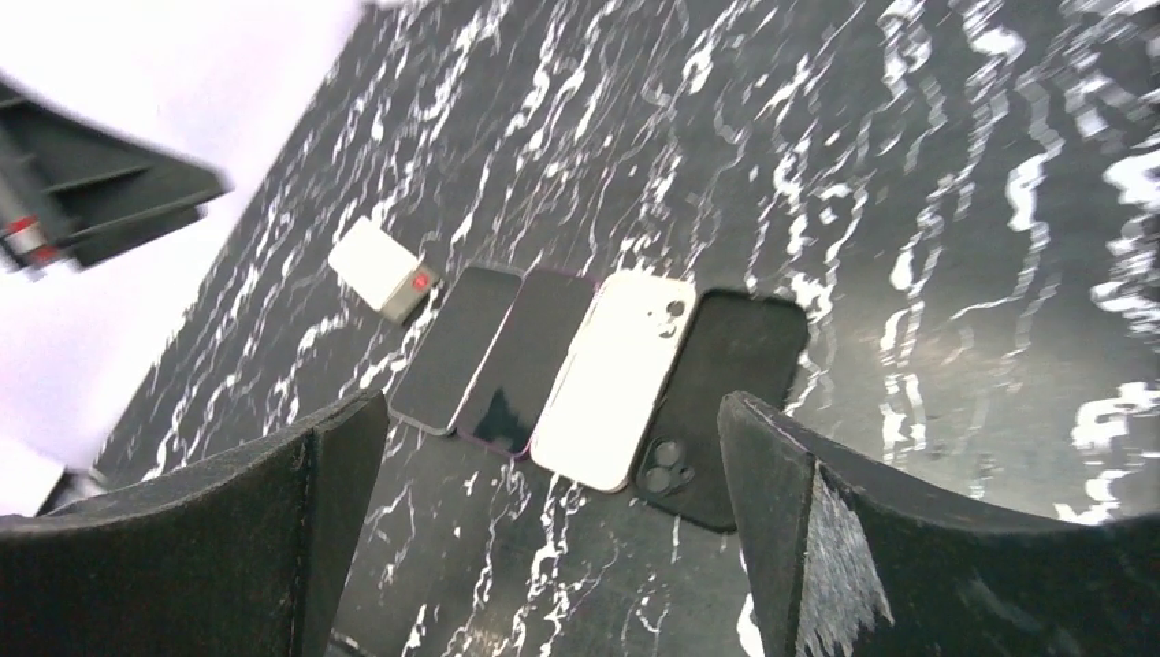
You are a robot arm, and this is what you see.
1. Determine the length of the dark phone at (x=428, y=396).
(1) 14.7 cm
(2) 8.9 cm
1
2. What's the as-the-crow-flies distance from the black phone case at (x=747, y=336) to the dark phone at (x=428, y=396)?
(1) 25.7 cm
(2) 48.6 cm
1
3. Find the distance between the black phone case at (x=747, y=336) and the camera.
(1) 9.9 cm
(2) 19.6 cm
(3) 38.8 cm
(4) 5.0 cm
3
